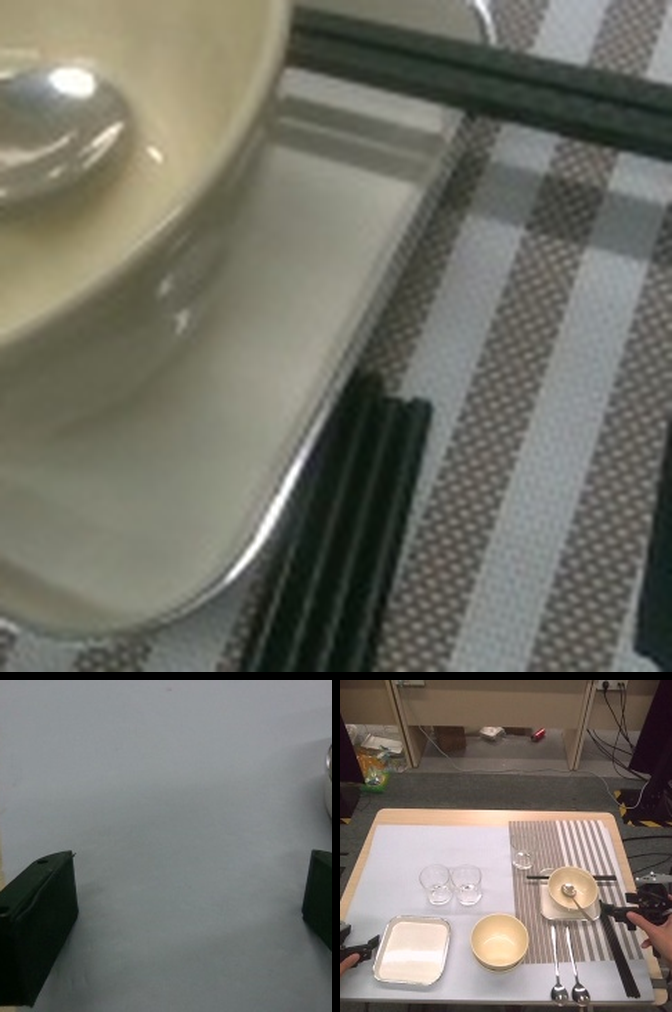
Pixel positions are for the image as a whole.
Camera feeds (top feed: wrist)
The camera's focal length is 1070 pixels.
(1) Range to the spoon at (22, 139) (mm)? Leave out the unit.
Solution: 195
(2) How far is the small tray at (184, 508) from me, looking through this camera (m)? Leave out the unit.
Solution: 0.184
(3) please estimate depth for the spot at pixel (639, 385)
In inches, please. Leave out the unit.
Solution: 7.7
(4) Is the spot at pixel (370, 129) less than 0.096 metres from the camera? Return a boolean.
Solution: false
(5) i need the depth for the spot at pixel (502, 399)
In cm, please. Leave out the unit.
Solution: 19.5
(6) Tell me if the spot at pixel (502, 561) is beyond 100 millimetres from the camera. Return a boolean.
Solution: true
